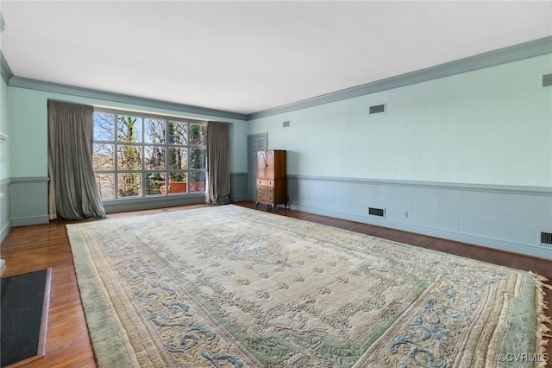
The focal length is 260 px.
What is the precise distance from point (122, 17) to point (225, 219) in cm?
360

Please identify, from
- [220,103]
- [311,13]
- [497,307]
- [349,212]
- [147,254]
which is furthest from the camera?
[220,103]

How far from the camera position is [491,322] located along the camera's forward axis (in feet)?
6.29

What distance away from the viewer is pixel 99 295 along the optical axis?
7.57ft

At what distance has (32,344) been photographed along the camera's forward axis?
171 cm

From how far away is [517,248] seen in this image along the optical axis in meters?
3.50

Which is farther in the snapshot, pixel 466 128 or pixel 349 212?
pixel 349 212

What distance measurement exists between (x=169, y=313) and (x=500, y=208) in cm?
434

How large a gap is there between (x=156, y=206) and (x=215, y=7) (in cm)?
550

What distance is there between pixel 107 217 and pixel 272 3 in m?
5.37

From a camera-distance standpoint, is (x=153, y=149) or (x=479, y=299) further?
(x=153, y=149)

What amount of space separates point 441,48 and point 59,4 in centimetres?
444

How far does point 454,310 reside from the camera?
208 centimetres

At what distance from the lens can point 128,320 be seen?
6.35 ft

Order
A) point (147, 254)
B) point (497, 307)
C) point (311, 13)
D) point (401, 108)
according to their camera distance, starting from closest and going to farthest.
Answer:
1. point (497, 307)
2. point (311, 13)
3. point (147, 254)
4. point (401, 108)

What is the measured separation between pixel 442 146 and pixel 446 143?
0.07m

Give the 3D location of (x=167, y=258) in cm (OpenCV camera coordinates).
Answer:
(-131, 91, 317)

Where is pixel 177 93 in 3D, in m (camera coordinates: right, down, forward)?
(-2.18, -1.99, 5.76)

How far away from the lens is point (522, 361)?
5.07 feet

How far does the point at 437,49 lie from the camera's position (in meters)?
3.53

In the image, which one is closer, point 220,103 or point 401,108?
point 401,108

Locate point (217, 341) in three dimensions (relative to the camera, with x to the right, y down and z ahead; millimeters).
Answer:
(-382, 1032, 1710)

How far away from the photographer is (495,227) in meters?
3.69
